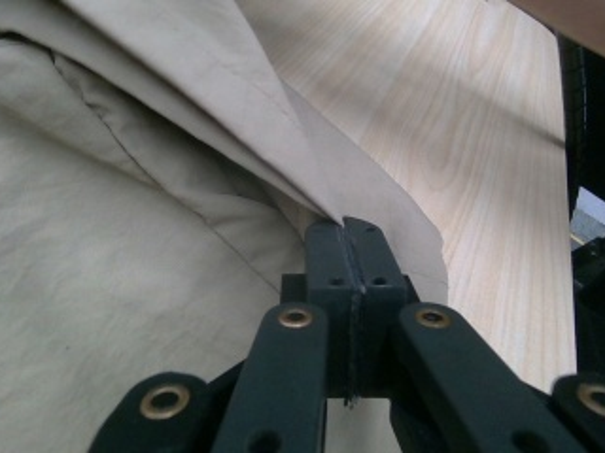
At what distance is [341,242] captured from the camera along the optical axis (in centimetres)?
9.4

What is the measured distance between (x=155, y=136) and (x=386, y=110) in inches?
4.78

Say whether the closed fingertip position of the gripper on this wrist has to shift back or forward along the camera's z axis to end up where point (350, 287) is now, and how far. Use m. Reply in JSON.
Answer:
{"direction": "back", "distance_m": 0.037}

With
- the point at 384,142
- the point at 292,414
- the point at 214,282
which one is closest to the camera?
the point at 292,414

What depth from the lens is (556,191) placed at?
0.698 feet

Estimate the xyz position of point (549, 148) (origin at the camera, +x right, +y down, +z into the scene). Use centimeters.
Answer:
(14.3, -4.6, 23.7)

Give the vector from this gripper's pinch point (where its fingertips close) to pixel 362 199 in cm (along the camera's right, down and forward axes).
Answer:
(0.9, -1.5, 1.4)

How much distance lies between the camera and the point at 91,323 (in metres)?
0.10

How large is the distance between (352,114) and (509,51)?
19.0 cm

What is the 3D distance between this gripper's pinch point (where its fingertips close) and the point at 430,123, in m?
0.12

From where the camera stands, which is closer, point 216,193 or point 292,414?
point 292,414

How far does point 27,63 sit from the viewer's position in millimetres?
99

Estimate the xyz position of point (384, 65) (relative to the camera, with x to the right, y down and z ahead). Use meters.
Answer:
(0.044, -0.086, 0.218)

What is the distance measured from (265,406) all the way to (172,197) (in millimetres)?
66

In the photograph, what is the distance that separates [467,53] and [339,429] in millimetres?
258

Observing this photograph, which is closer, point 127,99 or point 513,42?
point 127,99

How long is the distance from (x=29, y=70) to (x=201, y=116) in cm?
4.2

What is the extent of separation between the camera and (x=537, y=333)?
0.15m

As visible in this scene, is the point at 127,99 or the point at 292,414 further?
the point at 127,99

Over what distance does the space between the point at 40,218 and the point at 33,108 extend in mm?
28

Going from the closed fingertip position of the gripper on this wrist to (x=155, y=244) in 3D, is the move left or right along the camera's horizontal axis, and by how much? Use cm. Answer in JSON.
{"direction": "left", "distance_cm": 4.9}

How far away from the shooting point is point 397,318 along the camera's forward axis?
0.232ft

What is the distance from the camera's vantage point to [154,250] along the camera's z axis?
10.9 cm

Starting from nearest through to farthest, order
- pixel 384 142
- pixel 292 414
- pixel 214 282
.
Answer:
pixel 292 414, pixel 214 282, pixel 384 142

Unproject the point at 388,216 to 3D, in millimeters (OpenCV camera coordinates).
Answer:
(26, -3, 126)

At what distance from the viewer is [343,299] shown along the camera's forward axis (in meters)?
0.08

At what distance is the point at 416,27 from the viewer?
0.855 ft
